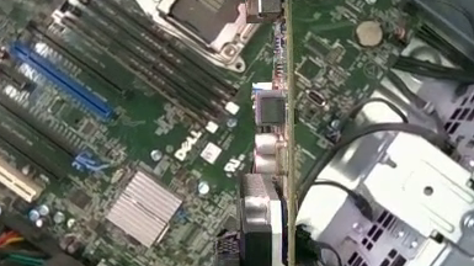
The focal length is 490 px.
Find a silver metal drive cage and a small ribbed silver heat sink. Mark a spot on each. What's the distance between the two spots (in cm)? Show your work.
Silver metal drive cage: at (441, 202), depth: about 29.7 cm
Small ribbed silver heat sink: at (144, 207), depth: about 36.6 cm
Gap in the image plane: about 19.7 cm
Depth gap = 36.6 - 29.7 = 6.9 cm
Straight-line distance = sqrt(gap in the image plane^2 + depth gap^2) = sqrt(19.7^2 + 6.9^2) = 20.9 cm
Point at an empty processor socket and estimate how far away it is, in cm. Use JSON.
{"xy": [200, 5], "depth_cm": 37.0}
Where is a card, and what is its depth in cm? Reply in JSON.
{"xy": [264, 214], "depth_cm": 13.9}
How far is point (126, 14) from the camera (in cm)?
36.8
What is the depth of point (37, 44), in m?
0.369
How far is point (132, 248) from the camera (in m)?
0.371
